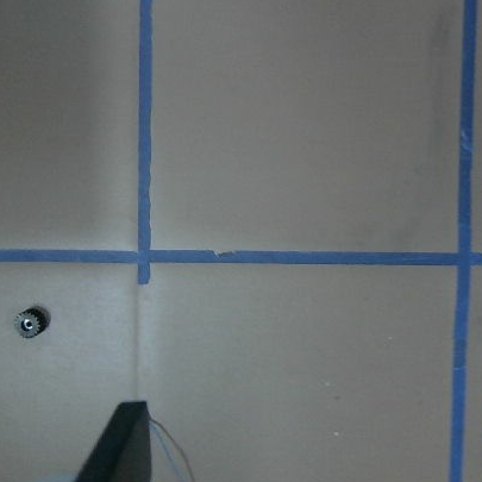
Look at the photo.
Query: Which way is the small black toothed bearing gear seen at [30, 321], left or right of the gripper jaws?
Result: Left.
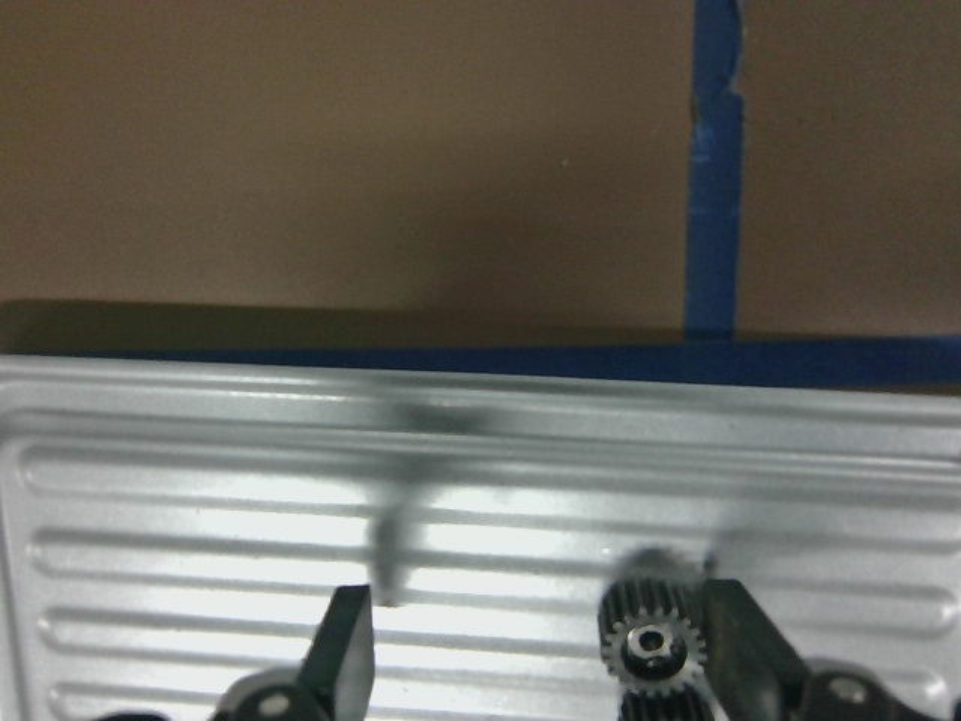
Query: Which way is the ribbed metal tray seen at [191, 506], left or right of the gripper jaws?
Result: Left.
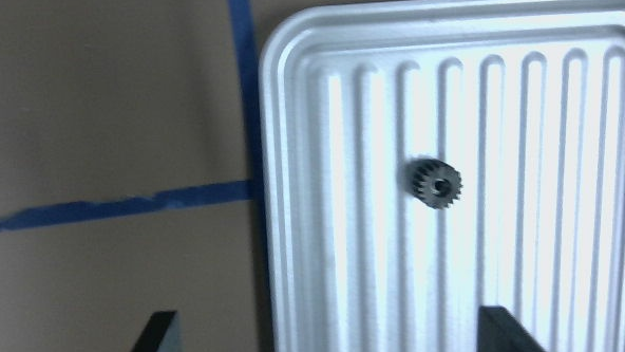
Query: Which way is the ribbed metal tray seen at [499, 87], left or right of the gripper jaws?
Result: Right.
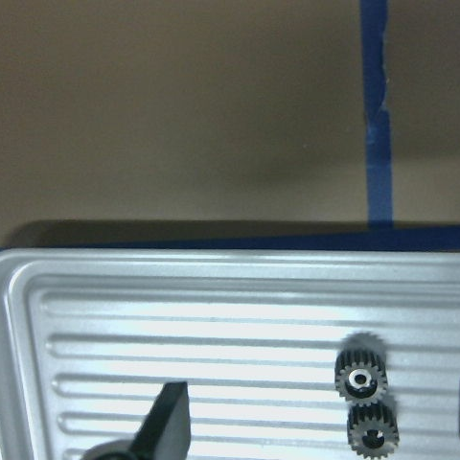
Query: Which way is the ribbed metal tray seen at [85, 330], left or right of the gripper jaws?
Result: Left.
